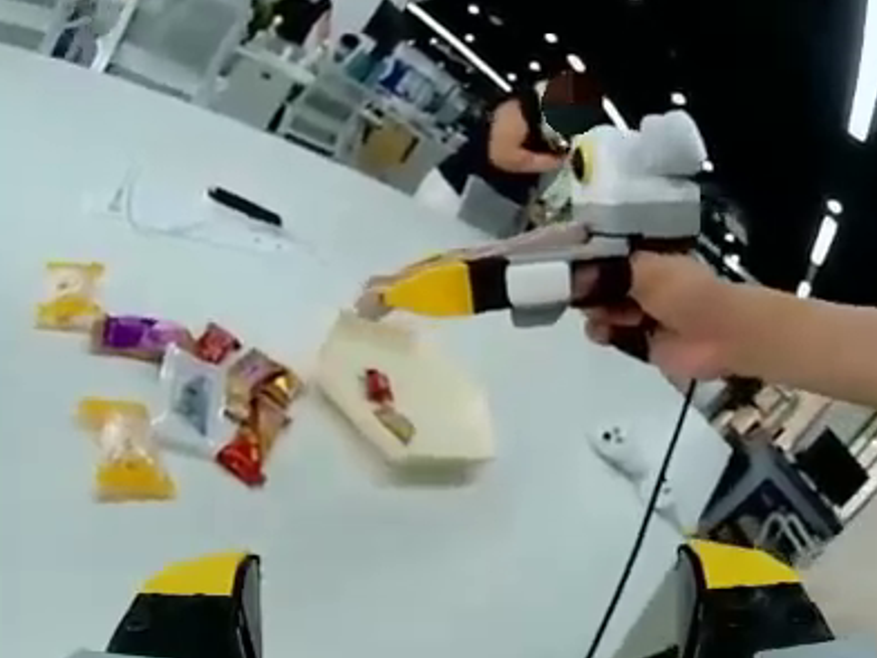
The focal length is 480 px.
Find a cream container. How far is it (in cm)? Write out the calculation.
Location: (403, 392)
Edges: (333, 324), (476, 467)
Apparent size = √((476 - 333)² + (467 - 324)²) = 202 px
Physical size ≈ 21.0 cm
Distance = focal length × physical size / apparent size = 480 × 21.0 / 202 = 49.9 cm
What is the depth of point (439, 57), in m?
4.818
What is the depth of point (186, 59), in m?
1.262
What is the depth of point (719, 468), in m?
1.182
